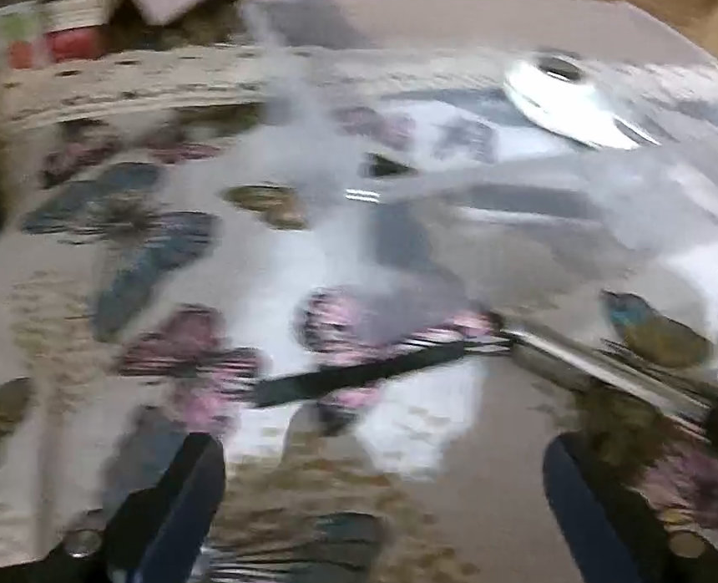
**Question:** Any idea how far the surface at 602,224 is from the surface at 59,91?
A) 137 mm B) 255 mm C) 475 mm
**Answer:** B) 255 mm

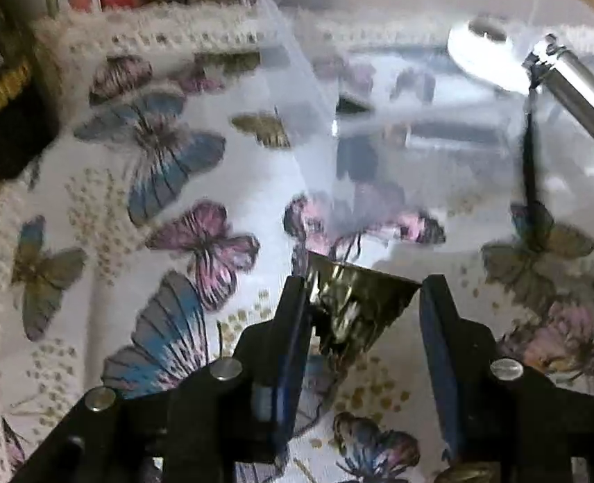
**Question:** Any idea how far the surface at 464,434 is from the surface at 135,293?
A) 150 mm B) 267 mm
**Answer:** A) 150 mm

